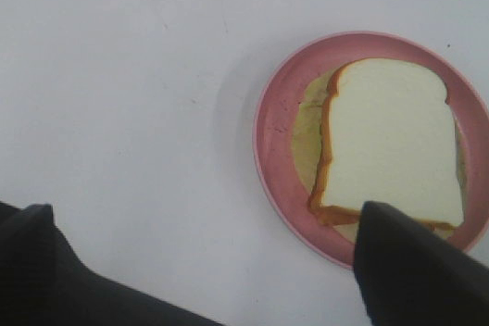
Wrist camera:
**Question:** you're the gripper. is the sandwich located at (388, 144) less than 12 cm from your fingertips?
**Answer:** No

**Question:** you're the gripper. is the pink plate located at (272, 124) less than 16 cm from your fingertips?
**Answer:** No

